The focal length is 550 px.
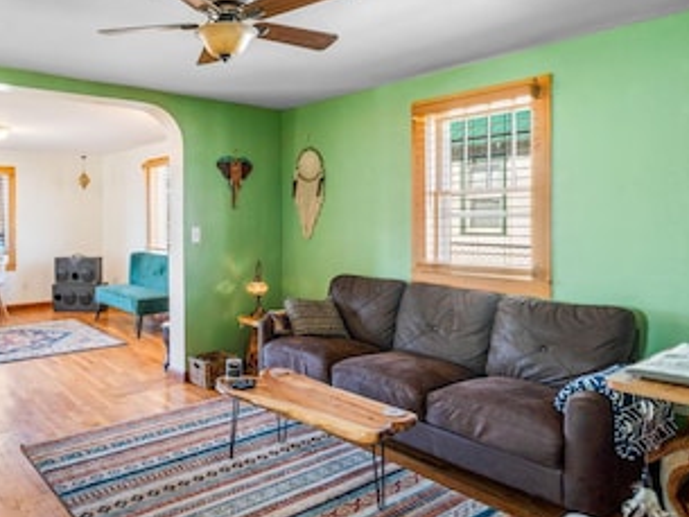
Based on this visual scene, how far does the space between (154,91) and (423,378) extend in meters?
2.93

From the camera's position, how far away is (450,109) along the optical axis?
13.8ft

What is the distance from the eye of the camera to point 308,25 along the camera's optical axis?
298 cm

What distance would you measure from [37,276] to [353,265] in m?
5.31

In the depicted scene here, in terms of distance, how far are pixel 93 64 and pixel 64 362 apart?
2.91 metres

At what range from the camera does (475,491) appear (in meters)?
3.17

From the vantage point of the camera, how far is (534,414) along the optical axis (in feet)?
9.89

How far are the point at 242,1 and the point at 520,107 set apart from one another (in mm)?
2291

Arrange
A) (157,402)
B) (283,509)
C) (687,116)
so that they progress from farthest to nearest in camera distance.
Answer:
(157,402) → (687,116) → (283,509)

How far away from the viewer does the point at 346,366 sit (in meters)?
3.73

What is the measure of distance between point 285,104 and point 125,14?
260 cm

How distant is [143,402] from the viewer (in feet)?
12.9

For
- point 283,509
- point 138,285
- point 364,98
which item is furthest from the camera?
point 138,285

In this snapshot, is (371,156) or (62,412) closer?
(62,412)

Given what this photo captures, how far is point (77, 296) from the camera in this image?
714cm

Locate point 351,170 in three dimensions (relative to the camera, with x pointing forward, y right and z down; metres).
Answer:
(4.81, 0.00, -0.76)

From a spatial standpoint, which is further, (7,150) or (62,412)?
(7,150)

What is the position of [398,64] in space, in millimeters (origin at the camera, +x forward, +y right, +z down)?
(3934, 325, -1354)

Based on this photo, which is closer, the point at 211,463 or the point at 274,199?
the point at 211,463

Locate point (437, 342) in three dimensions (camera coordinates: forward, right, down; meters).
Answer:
(4.03, 0.54, 0.54)

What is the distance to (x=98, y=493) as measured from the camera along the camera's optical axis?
103 inches

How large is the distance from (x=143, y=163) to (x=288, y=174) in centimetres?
319

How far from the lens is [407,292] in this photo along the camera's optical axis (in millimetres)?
4292
